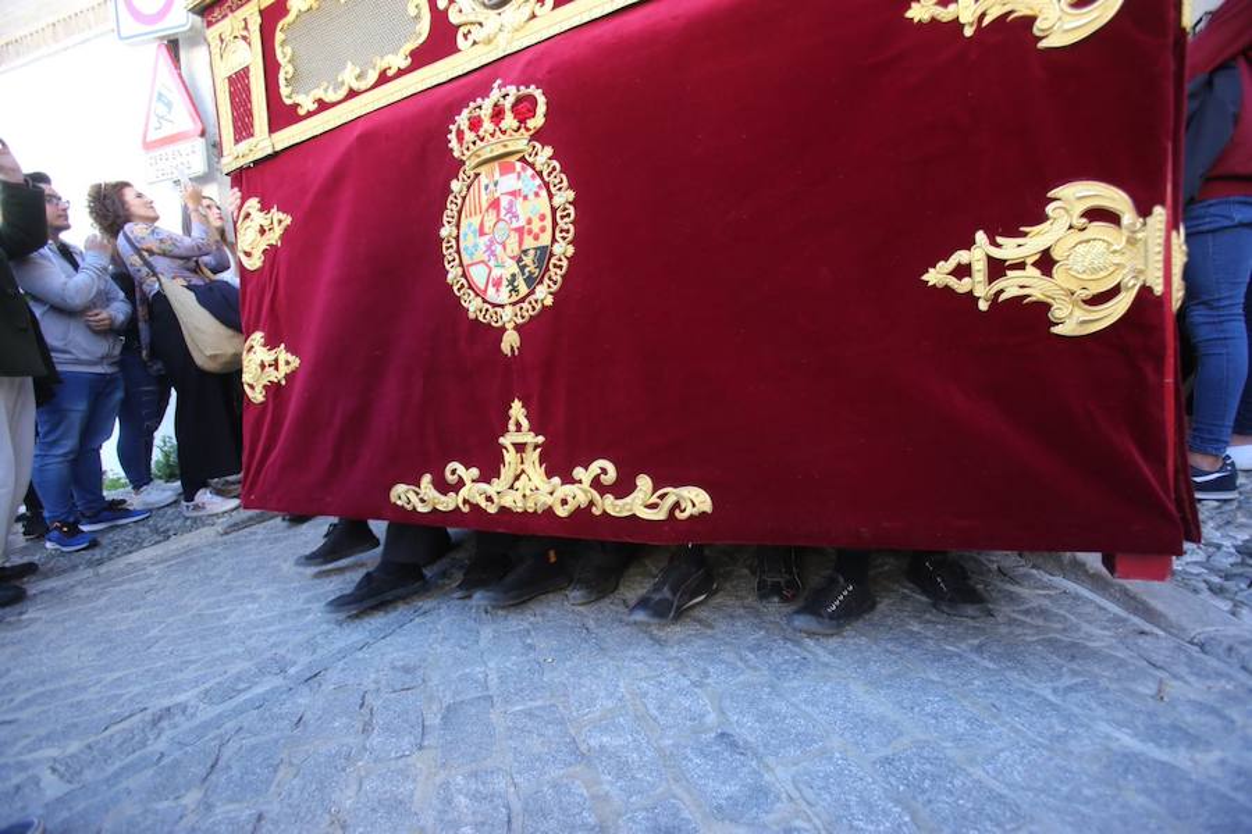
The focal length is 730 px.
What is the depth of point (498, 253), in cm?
189.5
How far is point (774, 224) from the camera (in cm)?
160.7
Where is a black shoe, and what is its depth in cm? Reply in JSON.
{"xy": [377, 591], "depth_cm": 208.9}
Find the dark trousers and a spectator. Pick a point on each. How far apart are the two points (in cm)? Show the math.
Dark trousers: pixel (199, 407), depth ≈ 325.3 cm
Spectator: pixel (81, 371), depth ≈ 302.5 cm
Offset in the image plane ≈ 38.4 cm
Depth offset = 325.3 − 302.5 = 22.8 cm
Distance = √(offset in the image plane² + depth offset²) = √(38.4² + 22.8²) = 44.7 cm
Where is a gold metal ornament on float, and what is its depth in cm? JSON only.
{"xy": [547, 491], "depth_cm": 185.5}
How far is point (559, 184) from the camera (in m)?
1.808
